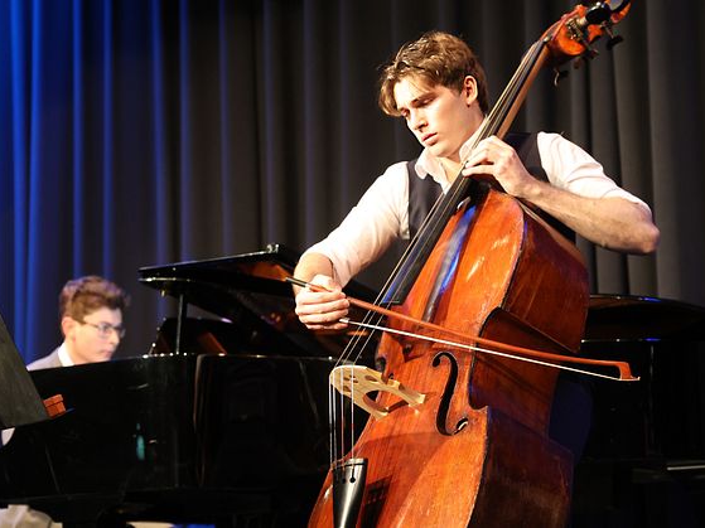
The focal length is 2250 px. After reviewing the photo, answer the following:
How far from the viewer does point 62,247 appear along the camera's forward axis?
1054 cm

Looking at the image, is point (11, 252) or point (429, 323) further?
point (11, 252)

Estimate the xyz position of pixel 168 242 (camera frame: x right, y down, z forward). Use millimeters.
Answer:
(-826, -96, 10083)

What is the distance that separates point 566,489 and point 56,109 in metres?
7.28

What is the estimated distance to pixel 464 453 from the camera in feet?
11.1

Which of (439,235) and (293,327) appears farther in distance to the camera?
(293,327)

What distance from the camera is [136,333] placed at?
1020 centimetres

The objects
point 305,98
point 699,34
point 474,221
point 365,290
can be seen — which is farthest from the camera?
point 305,98

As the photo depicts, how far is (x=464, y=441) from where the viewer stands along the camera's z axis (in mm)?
3398

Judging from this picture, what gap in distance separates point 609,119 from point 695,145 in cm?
45

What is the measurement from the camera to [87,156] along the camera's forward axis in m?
10.6

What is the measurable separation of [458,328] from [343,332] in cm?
75

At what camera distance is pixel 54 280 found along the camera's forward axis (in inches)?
409

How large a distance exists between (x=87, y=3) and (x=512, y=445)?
7609 mm

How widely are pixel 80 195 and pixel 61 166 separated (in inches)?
9.1

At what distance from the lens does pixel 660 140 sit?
25.4 feet

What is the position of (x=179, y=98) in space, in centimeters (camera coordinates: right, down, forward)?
(-80, -77, 1041)

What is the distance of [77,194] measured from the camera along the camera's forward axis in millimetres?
10429

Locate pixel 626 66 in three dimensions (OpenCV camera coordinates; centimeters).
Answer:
(98, -71, 805)

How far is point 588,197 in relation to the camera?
4.35 m

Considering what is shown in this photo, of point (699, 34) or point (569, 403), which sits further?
point (699, 34)

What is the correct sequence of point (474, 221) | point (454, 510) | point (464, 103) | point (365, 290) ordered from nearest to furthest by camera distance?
1. point (454, 510)
2. point (474, 221)
3. point (464, 103)
4. point (365, 290)

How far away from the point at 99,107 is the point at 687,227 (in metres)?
3.86
